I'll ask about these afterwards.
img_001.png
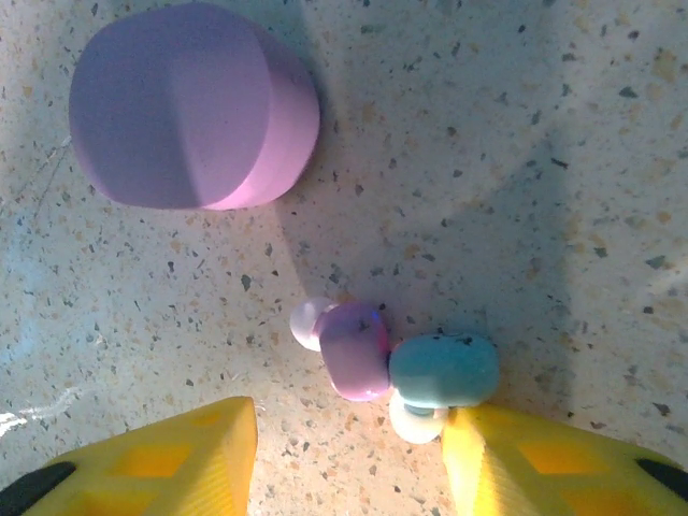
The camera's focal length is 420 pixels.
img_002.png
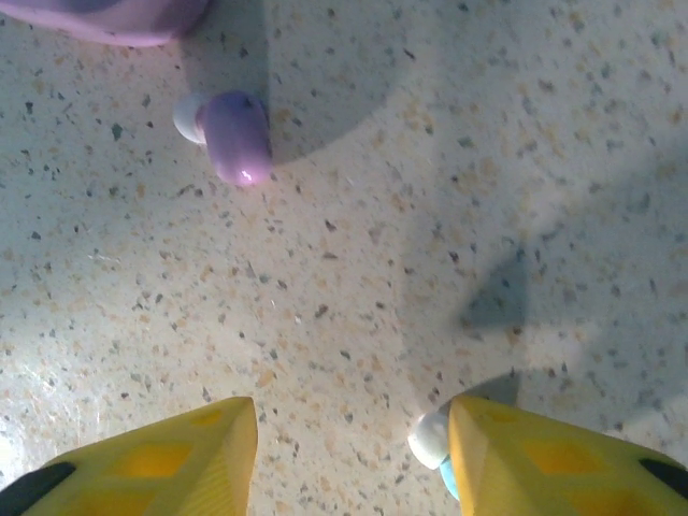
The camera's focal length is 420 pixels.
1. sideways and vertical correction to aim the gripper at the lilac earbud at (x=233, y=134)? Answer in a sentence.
To point right at the lilac earbud at (x=233, y=134), I need to shift 2.6 cm to the left and 5.6 cm up.
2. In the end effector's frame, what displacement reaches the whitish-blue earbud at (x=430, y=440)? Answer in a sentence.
For the tool tip to get to the whitish-blue earbud at (x=430, y=440), move it 2.0 cm to the right, 1.6 cm down and 0.8 cm forward.
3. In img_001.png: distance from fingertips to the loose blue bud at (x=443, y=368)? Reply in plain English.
Straight-line range from the fingertips to the loose blue bud at (x=443, y=368): 2.6 cm.
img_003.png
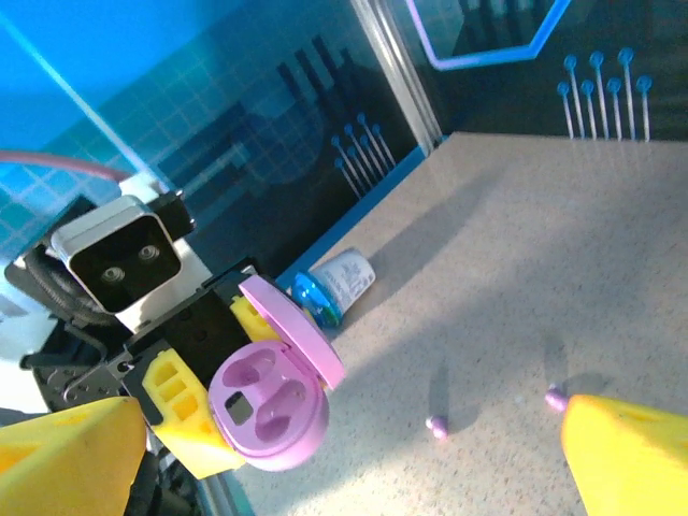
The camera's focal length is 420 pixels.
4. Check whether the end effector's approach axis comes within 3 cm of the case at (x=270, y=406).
no
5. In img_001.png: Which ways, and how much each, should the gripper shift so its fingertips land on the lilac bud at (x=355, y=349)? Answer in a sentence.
Relative to the gripper's fingertips, the lilac bud at (x=355, y=349) is positioned 0.1 cm to the right, 1.7 cm up and 0.2 cm forward.
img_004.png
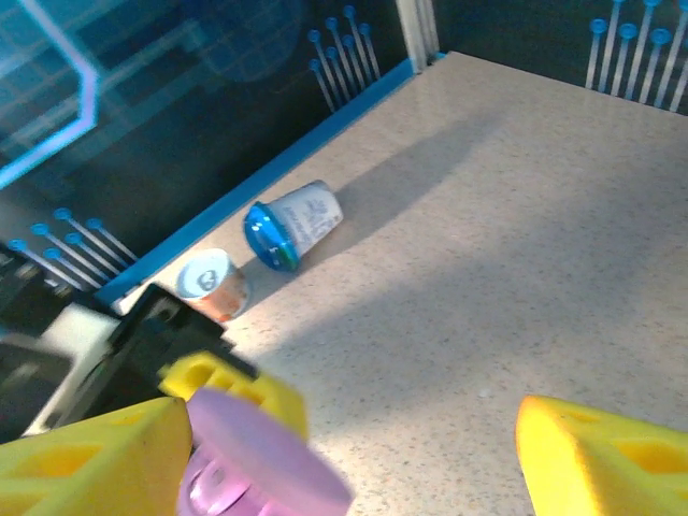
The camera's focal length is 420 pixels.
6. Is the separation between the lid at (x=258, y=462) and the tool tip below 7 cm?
yes
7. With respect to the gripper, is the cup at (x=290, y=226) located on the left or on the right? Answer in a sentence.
Relative to the end effector, the cup at (x=290, y=226) falls on the left.
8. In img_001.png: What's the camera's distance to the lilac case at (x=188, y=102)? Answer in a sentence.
Along the camera's viewing axis, the lilac case at (x=188, y=102) is 8.1 cm out.
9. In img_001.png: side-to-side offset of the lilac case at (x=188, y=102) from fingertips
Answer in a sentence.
The lateral offset of the lilac case at (x=188, y=102) from the gripper fingertips is 3.2 cm to the left.
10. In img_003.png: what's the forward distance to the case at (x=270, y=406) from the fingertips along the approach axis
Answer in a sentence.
The remaining forward travel before the fingers are even with the case at (x=270, y=406) is 5.1 cm.
